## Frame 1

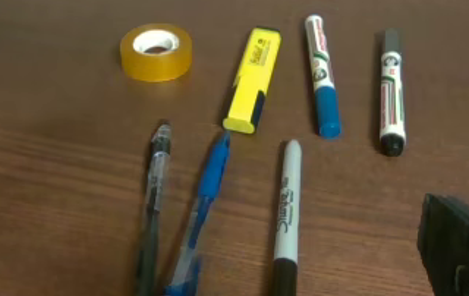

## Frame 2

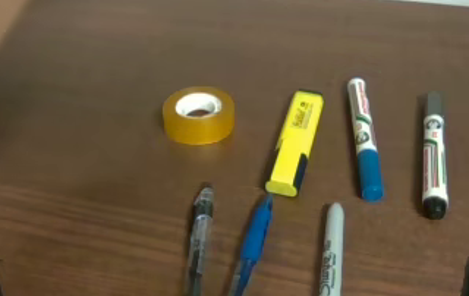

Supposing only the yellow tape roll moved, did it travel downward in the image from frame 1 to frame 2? Yes
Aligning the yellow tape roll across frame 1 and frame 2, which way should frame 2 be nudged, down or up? Up
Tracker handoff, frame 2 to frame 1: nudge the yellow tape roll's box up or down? Up
